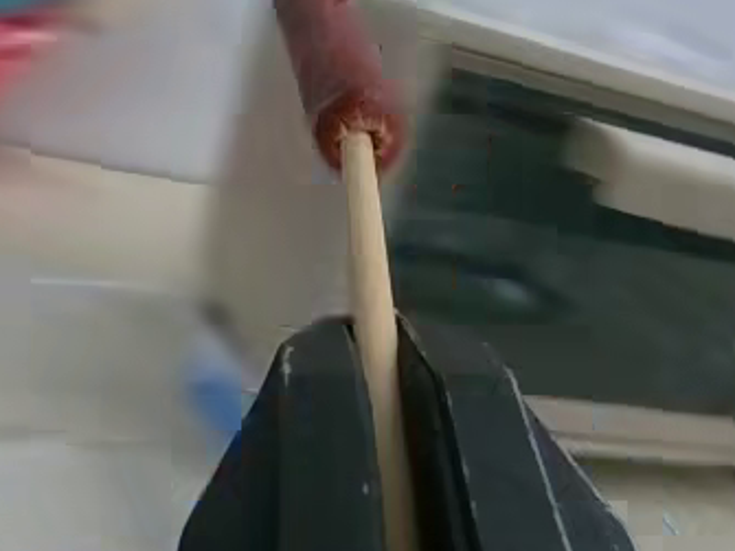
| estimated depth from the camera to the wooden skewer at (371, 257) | 10.2 cm |
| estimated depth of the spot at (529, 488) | 6.7 cm |
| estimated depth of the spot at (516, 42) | 32.3 cm |
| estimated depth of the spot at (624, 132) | 34.4 cm |
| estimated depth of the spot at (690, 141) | 35.8 cm |
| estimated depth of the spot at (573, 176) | 35.2 cm |
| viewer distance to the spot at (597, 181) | 34.5 cm |
